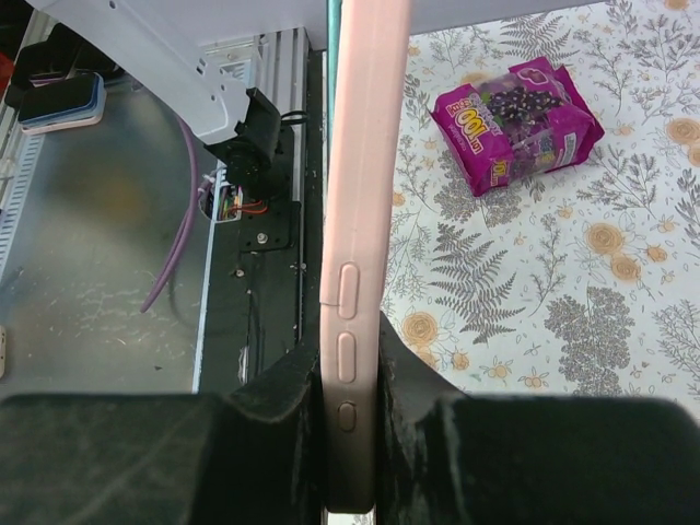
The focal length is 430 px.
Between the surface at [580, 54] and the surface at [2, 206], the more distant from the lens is the surface at [2, 206].
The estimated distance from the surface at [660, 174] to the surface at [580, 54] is 21.3 centimetres.
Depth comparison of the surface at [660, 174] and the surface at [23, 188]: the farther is the surface at [23, 188].
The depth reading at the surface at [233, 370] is 51.2 centimetres.
